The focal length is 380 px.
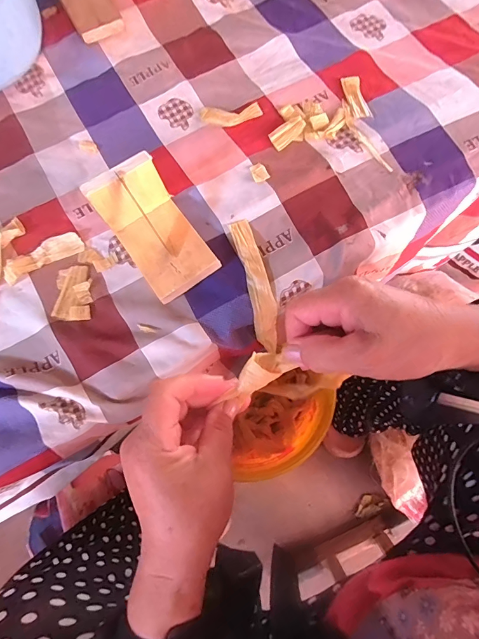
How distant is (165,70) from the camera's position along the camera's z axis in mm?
508

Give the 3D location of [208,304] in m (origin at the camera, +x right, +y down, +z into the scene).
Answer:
(-0.034, -0.016, 0.412)

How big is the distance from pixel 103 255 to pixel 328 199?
27.1 cm

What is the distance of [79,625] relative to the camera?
287 millimetres

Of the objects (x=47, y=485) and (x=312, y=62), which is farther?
(x=312, y=62)

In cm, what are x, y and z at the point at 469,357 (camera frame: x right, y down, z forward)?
(13.7, 2.3, 22.4)

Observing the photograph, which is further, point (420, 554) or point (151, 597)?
point (420, 554)

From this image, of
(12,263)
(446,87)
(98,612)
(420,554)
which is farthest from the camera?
(446,87)

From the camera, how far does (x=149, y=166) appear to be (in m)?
0.384

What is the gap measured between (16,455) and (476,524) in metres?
0.449

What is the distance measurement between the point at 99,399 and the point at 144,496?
195 mm

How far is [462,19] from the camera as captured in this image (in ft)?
1.693

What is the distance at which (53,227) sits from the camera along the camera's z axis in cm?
44.5

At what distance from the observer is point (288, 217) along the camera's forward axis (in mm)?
435

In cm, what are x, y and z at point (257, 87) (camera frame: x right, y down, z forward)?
(2.4, -30.4, 49.3)

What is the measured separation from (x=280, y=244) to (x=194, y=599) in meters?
0.336

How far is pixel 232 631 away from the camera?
1.094ft

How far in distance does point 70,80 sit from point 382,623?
2.224 feet

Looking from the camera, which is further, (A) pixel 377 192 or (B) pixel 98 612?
(A) pixel 377 192

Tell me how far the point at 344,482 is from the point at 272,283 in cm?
49.4

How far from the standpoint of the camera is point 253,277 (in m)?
0.412

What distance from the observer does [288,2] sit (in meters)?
0.539

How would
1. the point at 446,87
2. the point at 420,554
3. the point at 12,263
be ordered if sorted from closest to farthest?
the point at 420,554, the point at 12,263, the point at 446,87
